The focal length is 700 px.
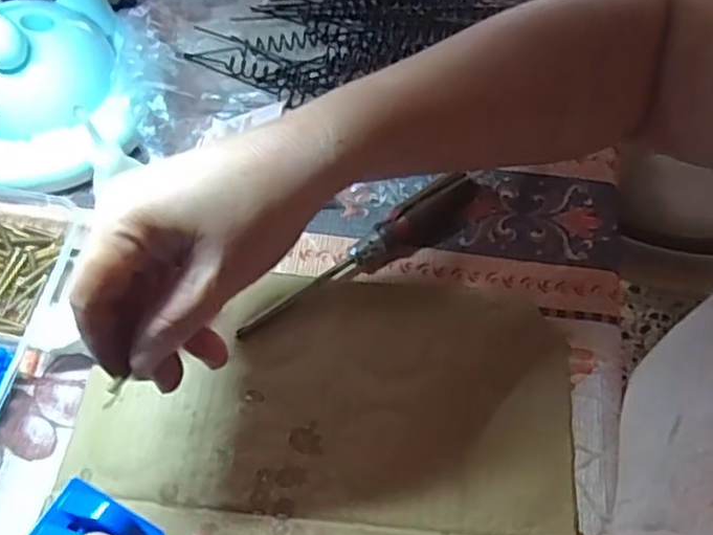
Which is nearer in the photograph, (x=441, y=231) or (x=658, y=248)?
(x=441, y=231)

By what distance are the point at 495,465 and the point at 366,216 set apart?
0.157 m

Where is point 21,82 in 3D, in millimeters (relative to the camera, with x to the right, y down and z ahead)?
(-194, -107, 405)

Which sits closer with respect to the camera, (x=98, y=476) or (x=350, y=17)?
(x=98, y=476)

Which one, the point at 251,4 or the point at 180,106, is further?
the point at 251,4

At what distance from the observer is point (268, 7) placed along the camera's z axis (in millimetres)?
492

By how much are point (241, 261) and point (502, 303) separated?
6.75 inches

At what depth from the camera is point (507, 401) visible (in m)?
0.355

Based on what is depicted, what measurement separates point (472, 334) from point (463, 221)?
0.073 m

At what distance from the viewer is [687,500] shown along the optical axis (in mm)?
267

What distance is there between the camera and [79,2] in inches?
16.88

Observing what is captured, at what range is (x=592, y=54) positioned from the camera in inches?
12.68

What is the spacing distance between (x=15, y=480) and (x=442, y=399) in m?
0.213

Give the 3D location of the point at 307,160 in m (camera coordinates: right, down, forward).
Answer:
(-0.019, -0.041, 0.267)

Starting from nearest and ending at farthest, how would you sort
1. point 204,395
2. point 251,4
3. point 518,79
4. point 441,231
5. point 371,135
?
1. point 371,135
2. point 518,79
3. point 204,395
4. point 441,231
5. point 251,4

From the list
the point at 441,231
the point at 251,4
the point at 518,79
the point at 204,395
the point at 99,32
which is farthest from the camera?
the point at 251,4

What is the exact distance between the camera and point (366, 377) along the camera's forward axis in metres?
0.361

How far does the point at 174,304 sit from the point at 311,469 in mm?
119

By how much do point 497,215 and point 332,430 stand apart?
16.0cm

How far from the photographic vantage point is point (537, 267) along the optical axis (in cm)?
39.3

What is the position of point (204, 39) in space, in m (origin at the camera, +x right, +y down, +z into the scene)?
(-0.104, -0.156, 0.476)

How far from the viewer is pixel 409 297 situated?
0.383 meters

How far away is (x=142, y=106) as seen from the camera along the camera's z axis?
407 mm
